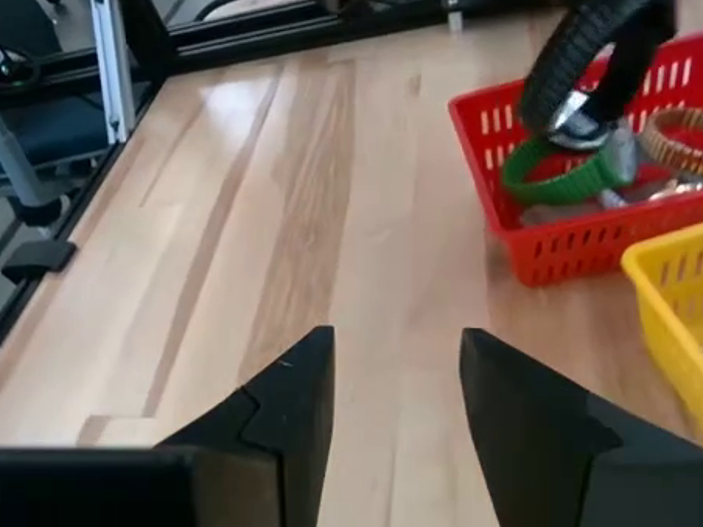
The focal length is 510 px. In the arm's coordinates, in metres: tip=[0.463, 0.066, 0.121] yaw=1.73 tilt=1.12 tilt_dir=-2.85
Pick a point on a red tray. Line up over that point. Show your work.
Red tray: pixel (584, 246)
Spot straight below the gripper: (458, 520)
Gap right in the picture ≈ 0.075 m
Gap up in the picture ≈ 0.102 m
Picture right, in the arm's axes = (cos(yaw), sin(yaw)) = (cos(1.73), sin(1.73)) = (-0.159, 0.987)
Picture up, in the arm's axes = (-sin(yaw), cos(yaw)) = (-0.987, -0.159)
Move = gap right × picture right + gap up × picture up = 0.075 × (-0.159, 0.987) + 0.102 × (-0.987, -0.159) = (-0.113, 0.058) m
Target = tip + move = (0.463, 0.066) + (-0.113, 0.058) = (0.350, 0.124) m
Length of the move = √((-0.113)² + 0.058²) = 0.127 m
Already lined up (within 0.02 m)? 0.127 ≥ 0.02, so no
